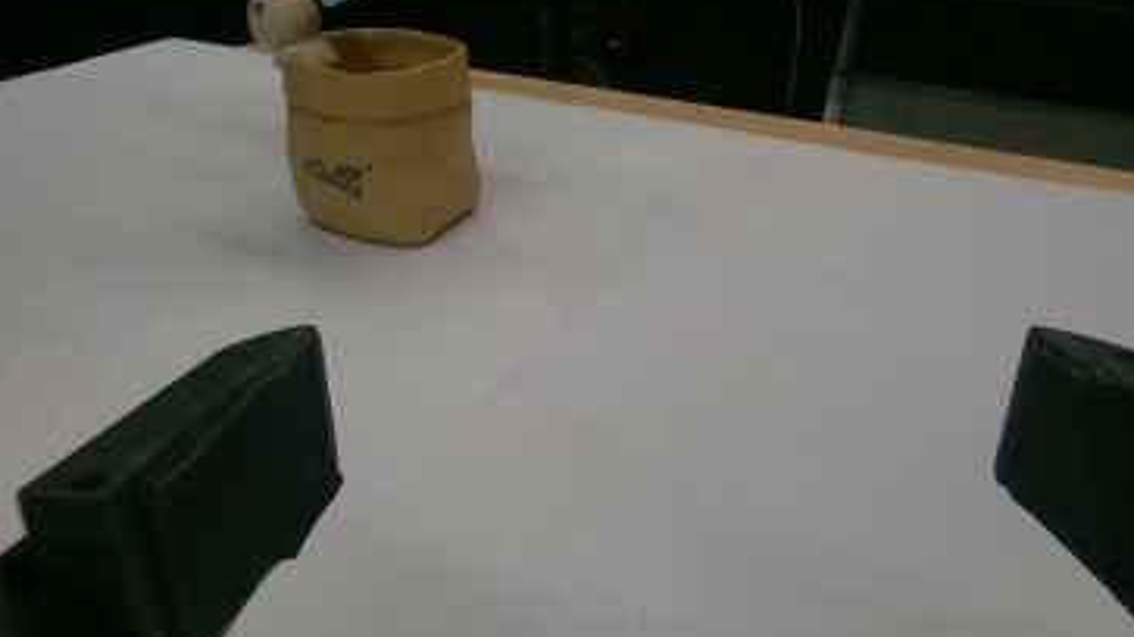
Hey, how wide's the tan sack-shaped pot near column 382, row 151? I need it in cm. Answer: Roughly 7.7 cm
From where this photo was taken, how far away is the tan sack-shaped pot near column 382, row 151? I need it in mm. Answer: Roughly 275 mm
